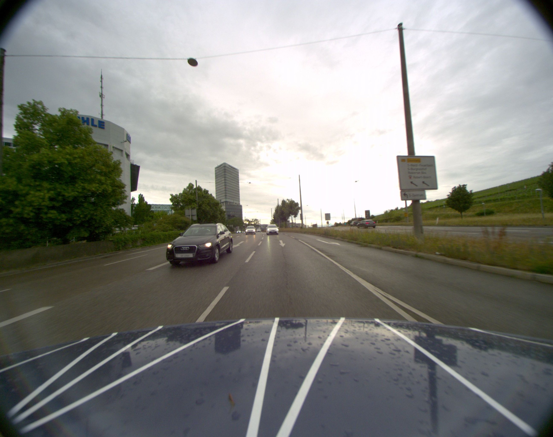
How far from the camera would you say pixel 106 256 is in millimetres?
12485

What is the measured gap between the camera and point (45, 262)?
9.69 m

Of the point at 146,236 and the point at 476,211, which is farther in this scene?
the point at 476,211

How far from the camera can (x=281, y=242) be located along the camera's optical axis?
643 inches

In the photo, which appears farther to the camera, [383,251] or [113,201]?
[113,201]

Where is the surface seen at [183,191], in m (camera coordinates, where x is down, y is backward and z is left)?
(-6.06, -39.90, 19.31)

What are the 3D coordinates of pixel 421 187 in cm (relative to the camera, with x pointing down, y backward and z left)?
(-168, -991, -736)

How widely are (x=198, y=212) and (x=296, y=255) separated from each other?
3005 centimetres

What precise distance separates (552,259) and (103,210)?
2227 cm

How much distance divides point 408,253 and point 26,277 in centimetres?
1624

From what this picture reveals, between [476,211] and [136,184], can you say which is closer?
[476,211]

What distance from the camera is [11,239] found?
1084 centimetres

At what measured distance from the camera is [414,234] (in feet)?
41.6

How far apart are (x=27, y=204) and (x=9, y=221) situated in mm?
1072

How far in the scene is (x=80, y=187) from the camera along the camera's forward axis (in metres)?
11.2

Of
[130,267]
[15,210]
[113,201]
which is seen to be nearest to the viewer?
[130,267]

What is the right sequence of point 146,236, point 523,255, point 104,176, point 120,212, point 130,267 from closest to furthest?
point 523,255, point 130,267, point 104,176, point 120,212, point 146,236

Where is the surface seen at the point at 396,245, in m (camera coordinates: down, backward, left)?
(1.19, -9.24, -5.65)

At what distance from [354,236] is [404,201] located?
18.9 feet

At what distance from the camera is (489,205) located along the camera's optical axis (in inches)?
2162

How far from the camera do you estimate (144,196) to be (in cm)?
6460

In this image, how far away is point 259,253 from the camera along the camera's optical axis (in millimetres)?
10377

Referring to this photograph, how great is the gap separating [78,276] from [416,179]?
1548 cm
